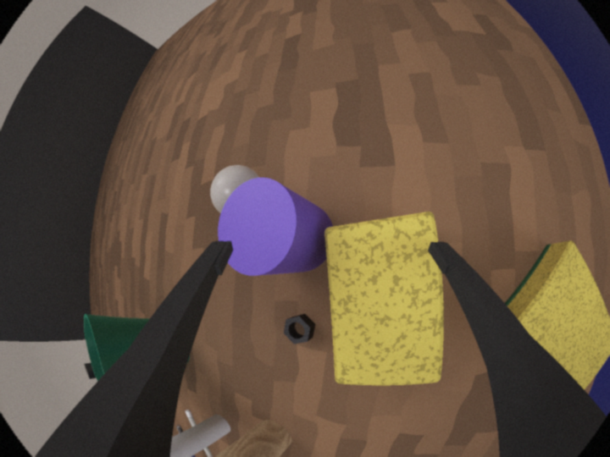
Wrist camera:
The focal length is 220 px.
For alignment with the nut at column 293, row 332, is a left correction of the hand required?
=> yes
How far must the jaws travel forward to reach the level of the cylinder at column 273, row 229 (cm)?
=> 1.7
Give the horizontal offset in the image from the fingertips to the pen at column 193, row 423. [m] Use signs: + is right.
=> -0.161
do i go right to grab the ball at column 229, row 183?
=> no
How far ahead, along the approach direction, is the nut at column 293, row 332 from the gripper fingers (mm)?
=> 17
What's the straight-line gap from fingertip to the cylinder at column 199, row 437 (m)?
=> 0.239
